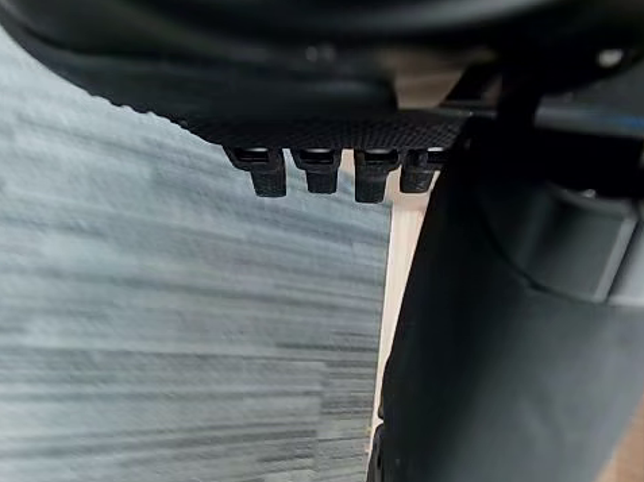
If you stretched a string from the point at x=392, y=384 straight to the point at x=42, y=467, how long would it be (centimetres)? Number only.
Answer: 62.4
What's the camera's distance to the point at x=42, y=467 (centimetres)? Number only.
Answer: 51.0
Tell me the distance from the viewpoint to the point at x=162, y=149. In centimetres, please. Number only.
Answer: 62.2
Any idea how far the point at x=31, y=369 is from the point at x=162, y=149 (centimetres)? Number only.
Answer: 33.7
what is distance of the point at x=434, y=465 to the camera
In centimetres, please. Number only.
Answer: 5.9
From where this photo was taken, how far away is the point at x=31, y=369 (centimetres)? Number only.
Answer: 51.8
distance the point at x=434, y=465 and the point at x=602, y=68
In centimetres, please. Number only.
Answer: 5.8
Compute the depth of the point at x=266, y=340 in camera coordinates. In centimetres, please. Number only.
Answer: 67.8
